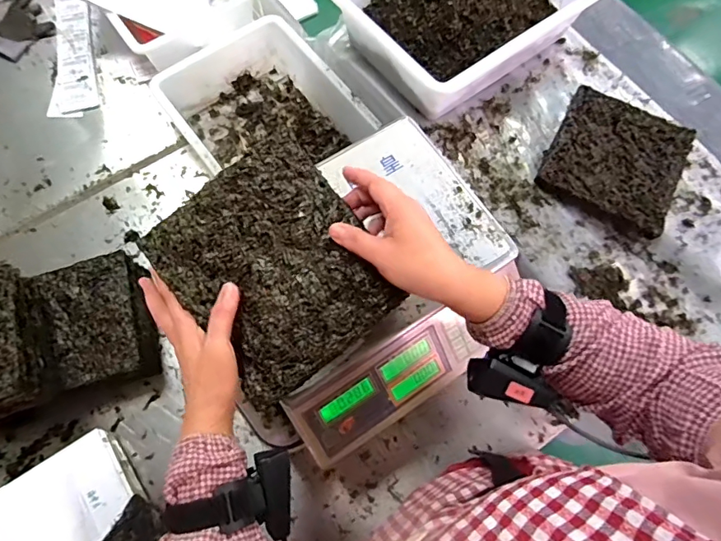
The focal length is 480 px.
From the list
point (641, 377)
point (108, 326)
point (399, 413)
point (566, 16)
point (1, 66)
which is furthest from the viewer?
point (1, 66)

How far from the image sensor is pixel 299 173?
1.468 feet

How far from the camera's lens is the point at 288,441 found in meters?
0.603

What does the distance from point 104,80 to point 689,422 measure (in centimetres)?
105.1

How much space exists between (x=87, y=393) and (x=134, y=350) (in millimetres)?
123

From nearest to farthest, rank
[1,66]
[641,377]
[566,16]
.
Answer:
[641,377]
[566,16]
[1,66]

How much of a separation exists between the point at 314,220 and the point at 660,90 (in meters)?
1.286

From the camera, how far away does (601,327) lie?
0.407 meters

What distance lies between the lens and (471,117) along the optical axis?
29.88 inches

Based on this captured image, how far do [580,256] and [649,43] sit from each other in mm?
1001

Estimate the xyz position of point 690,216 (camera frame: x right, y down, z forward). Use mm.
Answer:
(476, -79, 721)

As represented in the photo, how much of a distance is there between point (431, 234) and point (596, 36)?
1.302 meters

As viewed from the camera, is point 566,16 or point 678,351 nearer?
point 678,351

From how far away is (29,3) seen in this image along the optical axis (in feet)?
3.171

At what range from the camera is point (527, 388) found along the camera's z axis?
41.7 cm

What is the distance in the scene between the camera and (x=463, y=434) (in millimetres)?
769

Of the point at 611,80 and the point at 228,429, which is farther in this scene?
the point at 611,80

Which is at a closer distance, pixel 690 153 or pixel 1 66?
pixel 690 153

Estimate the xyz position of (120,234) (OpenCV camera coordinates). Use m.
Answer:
(-0.420, -0.063, 0.821)

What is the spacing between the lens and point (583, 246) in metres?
0.707

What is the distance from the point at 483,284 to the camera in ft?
1.311

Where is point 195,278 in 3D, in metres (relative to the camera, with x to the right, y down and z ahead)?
(-0.156, 0.007, 0.448)

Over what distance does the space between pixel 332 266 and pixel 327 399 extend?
0.186 m
